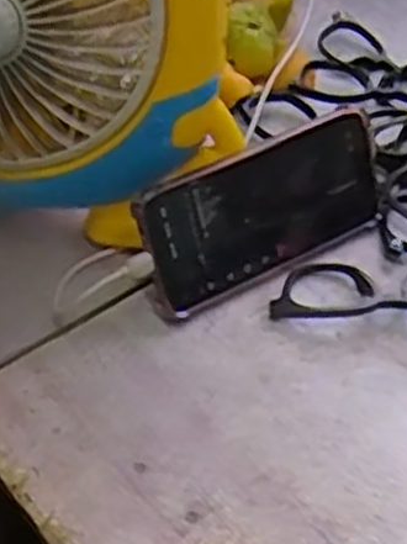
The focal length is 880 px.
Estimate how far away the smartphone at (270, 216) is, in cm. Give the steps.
Edge pixels: (153, 263), (373, 152)
Physical size across the view ≈ 14.9 cm
Apparent size = √((373 − 153)² + (263 − 152)²) = 246 px
Depth = focal length × physical size ÷ apparent size = 880 × 14.9 ÷ 246 = 53.3 cm
